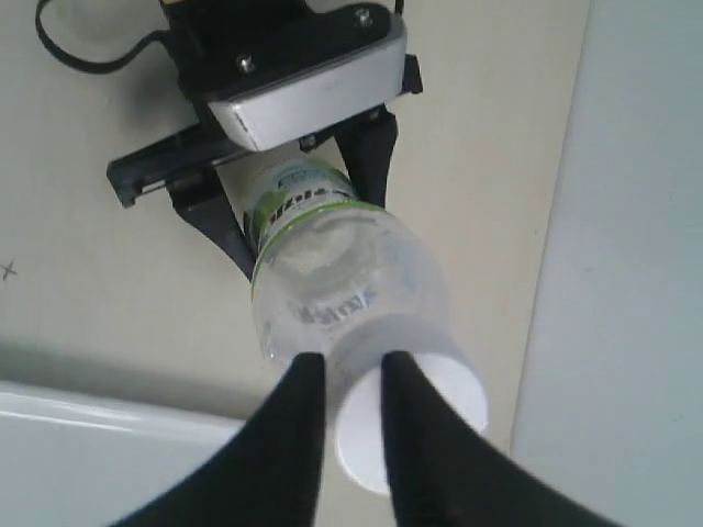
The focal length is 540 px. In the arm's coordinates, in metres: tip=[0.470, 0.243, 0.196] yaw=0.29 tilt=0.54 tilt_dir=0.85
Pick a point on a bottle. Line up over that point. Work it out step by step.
Bottle: at (349, 290)
Where the gripper would land: (356, 394)
Gap right in the image ≈ 0.014 m
Gap up in the image ≈ 0.018 m
Image right, in the arm's axes = (cos(yaw), sin(yaw)) = (cos(0.29), sin(0.29)) = (0.958, 0.286)
Image up, in the arm's axes = (-sin(yaw), cos(yaw)) = (-0.286, 0.958)
Move = gap right × image right + gap up × image up = 0.014 × (0.958, 0.286) + 0.018 × (-0.286, 0.958) = (0.008, 0.021) m
Goal = tip + move = (0.470, 0.243) + (0.008, 0.021) = (0.478, 0.264) m
Distance to move = √(0.008² + 0.021²) = 0.022 m
Lined up before the move (within 0.02 m)? 0.022 ≥ 0.02, so no
